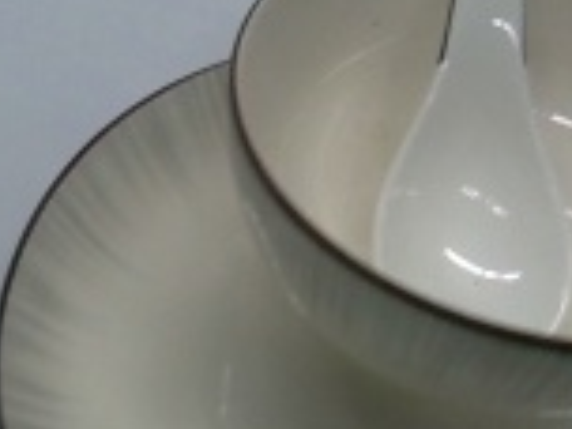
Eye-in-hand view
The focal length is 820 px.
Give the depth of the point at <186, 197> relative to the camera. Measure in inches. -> Looks like 8.6 inches.
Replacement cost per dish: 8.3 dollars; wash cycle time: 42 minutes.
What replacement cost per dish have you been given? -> The replacement cost I was given is 8.3 dollars per dish.
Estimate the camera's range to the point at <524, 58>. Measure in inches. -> Estimated at 8.0 inches.
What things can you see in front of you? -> I can see a bowl with a white spoon in it and a dark-rimmed plate.
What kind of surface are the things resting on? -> A plain, pale bluish-grey surface.
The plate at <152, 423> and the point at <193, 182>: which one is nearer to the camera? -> The plate at <152, 423>, it seems.
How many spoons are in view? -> Just one spoon.
